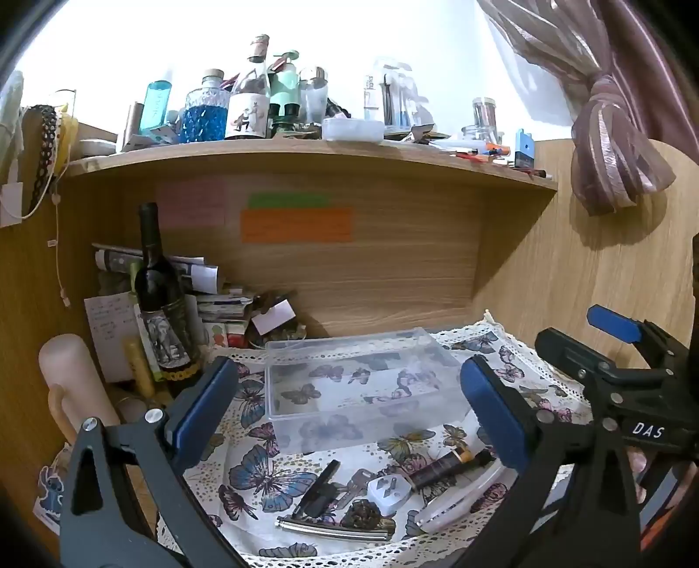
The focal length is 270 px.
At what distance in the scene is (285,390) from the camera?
0.377 m

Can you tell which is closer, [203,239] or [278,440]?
[278,440]

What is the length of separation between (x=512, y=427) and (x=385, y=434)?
0.266m

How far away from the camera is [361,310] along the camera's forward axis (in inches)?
22.11

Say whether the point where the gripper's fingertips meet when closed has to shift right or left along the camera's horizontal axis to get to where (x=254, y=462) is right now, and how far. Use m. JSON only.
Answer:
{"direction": "left", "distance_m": 0.108}

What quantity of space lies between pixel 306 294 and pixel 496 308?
41.2cm

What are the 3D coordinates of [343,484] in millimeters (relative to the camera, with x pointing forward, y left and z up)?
(228, 7, -217)

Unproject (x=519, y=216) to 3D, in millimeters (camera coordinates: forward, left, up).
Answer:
(449, -340, 131)

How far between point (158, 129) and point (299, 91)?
8.30 inches

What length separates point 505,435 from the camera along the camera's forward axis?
0.215ft

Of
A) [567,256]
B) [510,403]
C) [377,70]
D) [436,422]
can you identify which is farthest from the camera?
[377,70]

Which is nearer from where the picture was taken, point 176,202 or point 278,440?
point 278,440

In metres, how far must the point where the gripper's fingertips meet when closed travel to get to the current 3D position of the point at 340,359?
0.352

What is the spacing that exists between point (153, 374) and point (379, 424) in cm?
35.1

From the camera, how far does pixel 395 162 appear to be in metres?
0.301

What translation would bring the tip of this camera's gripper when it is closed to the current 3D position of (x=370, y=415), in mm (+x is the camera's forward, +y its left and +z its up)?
(137, -23, -111)

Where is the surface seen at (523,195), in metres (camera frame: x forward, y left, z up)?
(0.429, -0.343, 0.171)

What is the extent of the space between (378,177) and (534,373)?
1.583ft

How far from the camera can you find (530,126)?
41.1 cm

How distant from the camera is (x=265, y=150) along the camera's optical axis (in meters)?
0.240

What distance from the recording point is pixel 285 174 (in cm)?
44.3

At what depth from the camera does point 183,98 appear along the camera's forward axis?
35.8 centimetres

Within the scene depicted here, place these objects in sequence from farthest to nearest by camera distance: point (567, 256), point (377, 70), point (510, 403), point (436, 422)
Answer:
point (377, 70) > point (567, 256) > point (436, 422) > point (510, 403)

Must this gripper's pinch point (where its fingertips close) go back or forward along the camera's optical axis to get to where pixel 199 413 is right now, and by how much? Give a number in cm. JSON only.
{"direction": "back", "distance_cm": 6.0}

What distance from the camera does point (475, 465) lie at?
237mm

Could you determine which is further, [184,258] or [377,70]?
[377,70]

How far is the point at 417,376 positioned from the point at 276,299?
0.905 feet
